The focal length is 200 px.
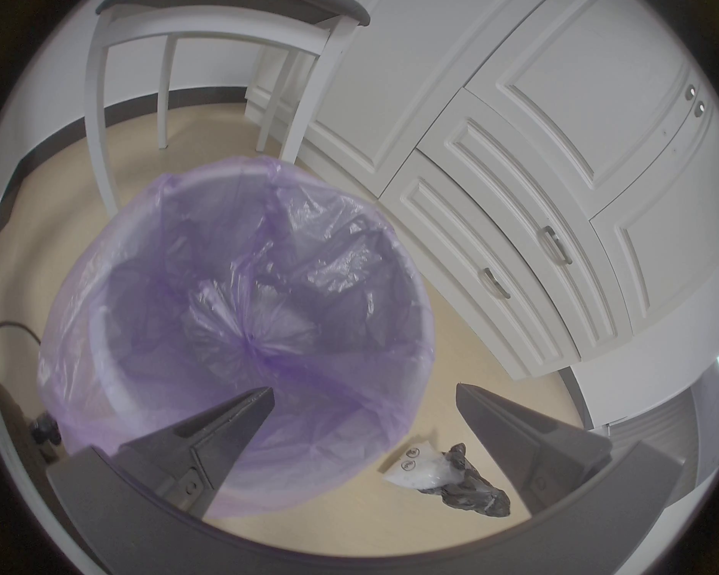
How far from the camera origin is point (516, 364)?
1.790 ft

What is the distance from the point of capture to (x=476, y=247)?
464 mm

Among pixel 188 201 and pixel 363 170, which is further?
pixel 363 170

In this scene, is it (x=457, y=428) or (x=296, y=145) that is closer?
(x=296, y=145)

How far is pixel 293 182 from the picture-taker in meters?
0.166

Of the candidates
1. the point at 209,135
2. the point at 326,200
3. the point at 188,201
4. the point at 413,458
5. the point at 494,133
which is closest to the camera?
the point at 188,201

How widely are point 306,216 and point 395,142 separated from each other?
16.79 inches

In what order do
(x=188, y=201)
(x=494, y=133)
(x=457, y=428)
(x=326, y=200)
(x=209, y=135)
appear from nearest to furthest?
(x=188, y=201)
(x=326, y=200)
(x=494, y=133)
(x=457, y=428)
(x=209, y=135)

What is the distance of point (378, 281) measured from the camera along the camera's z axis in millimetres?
188

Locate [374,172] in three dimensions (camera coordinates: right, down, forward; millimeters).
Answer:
(42, -325, 515)

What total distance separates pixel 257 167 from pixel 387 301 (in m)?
0.166

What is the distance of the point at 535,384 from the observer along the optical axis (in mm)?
680

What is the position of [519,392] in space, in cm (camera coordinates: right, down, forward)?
(62.2, 40.5, 58.0)

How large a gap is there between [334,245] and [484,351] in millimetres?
644

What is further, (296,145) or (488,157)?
(488,157)

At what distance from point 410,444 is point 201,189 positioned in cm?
48.5

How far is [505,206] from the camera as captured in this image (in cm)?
37.1

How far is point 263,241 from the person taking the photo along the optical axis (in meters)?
0.183

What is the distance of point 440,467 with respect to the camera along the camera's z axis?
242 millimetres

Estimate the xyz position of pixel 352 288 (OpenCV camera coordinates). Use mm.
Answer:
(-7, 1, 198)

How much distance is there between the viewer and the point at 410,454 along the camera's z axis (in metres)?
0.281

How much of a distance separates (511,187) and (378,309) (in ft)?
1.402

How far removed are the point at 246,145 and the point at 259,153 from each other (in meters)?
0.068
